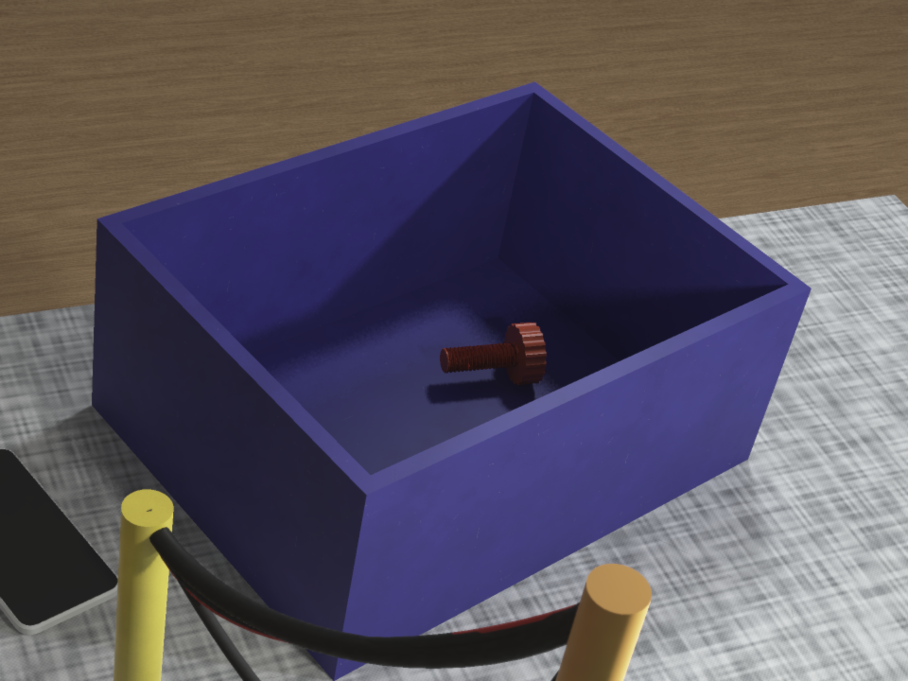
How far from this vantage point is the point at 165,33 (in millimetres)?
2962

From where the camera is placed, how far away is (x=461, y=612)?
3.775ft

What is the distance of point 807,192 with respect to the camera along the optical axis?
114.01 inches

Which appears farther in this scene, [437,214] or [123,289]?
[437,214]

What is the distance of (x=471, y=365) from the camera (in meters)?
1.309

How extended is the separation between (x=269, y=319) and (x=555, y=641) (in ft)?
2.385

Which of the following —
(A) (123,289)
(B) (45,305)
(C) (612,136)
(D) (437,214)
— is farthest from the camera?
(C) (612,136)

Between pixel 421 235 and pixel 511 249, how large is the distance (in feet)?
0.343

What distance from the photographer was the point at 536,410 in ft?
3.487

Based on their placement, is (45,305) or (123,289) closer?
(123,289)

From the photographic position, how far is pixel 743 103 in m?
3.092

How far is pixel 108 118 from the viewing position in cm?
273.6

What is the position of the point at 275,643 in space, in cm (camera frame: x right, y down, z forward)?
(-11.6, 19.7, 110.6)

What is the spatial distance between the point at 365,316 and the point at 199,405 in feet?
0.929

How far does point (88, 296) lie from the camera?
2.393 meters

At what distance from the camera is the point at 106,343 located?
1.194 metres

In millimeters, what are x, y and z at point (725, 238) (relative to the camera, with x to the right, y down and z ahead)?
(198, -74, 1242)

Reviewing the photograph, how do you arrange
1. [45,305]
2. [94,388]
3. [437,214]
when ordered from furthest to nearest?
1. [45,305]
2. [437,214]
3. [94,388]

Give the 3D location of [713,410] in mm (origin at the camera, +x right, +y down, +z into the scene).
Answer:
(186, 50, 1223)

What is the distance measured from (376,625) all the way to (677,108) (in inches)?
82.50

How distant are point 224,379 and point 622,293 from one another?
397mm

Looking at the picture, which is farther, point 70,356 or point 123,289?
point 70,356

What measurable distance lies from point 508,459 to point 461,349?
251mm
